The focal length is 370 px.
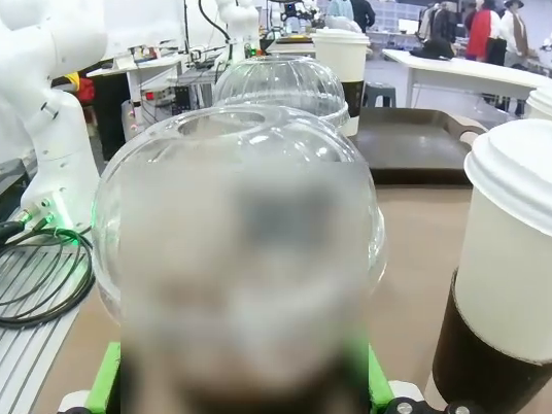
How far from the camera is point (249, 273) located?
0.275ft

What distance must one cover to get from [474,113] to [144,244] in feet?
16.473

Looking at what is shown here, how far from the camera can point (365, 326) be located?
260mm

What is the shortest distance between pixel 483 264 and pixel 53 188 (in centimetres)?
68.0

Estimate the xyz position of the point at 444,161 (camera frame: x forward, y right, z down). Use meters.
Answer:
(0.516, 0.251, -0.071)

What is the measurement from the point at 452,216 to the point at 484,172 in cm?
29.9

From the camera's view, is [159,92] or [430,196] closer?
[430,196]

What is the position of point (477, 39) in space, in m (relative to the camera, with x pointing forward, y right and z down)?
(4.810, 3.105, -2.656)

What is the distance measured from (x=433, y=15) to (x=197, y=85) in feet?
17.602

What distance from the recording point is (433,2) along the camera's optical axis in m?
5.406

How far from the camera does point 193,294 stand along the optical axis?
0.083m

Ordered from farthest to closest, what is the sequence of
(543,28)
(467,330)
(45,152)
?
(543,28) → (45,152) → (467,330)

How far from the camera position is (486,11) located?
14.586 feet

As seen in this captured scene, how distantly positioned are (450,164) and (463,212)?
0.134 m

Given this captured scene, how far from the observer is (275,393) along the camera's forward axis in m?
0.098

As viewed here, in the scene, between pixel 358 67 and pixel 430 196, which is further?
pixel 358 67

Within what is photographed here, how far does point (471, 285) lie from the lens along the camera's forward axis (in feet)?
0.461

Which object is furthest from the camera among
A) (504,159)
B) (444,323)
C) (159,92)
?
(159,92)

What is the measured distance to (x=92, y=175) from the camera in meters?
0.655

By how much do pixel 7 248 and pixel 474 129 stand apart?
86.3 cm

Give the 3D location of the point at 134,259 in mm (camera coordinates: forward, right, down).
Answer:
(83, -34, 12)

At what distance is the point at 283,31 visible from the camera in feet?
8.770

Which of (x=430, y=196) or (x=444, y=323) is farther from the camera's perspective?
(x=430, y=196)
